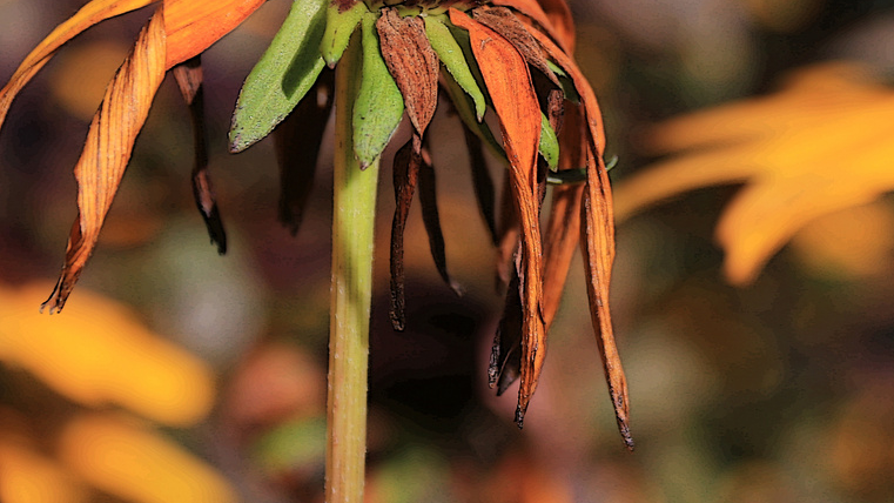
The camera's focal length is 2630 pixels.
The z-distance from the camera to the yellow petal at pixel [38, 61] is 19 cm.
The drooping petal at pixel [596, 230] sits 20 cm from the camera.
The black-eyed susan flower at pixel [375, 64] has a depth from the camera of 20 cm.
From where the picture was taken, the thin stem at pixel [347, 387] is about 20 cm away.
The distance between the lens and the orange petal with brown tip at pixel [522, 175] is 19 cm.
The distance from the thin stem at pixel [347, 387] to the orange petal with brown tip at pixel [522, 175] is 2 cm.
